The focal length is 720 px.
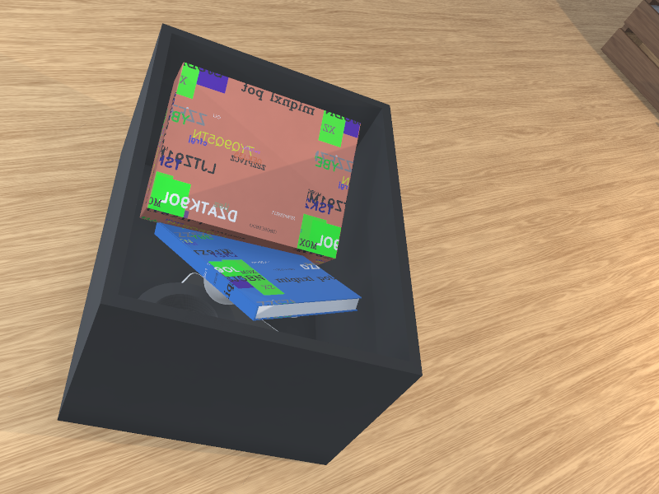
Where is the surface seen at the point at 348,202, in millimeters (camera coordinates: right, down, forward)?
(24, -59, 956)

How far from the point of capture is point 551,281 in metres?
1.231

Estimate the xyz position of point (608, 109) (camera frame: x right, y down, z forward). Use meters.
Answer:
(0.674, -0.333, 1.747)

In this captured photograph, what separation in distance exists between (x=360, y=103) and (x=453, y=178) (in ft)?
1.373

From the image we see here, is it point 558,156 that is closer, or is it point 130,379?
point 130,379

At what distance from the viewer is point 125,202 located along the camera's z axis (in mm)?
656

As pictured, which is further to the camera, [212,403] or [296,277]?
[296,277]

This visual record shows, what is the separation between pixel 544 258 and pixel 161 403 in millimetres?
781

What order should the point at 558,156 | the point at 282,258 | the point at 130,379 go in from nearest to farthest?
1. the point at 130,379
2. the point at 282,258
3. the point at 558,156

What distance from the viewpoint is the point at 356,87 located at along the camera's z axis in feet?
4.385

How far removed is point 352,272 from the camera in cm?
87.7

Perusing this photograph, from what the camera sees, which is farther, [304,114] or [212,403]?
[304,114]

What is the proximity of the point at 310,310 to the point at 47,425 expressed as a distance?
0.288m

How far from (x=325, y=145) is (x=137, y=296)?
0.287 metres

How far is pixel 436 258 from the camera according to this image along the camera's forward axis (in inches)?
44.85

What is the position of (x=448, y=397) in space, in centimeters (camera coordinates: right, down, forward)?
(16.1, 20.3, 97.6)

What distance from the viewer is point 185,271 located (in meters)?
0.913

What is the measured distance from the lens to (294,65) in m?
1.295

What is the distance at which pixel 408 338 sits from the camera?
70.3cm

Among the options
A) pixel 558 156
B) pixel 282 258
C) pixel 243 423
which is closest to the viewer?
pixel 243 423

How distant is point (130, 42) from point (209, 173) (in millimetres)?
455

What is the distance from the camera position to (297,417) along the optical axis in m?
0.741

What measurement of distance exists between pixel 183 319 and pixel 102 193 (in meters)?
0.392
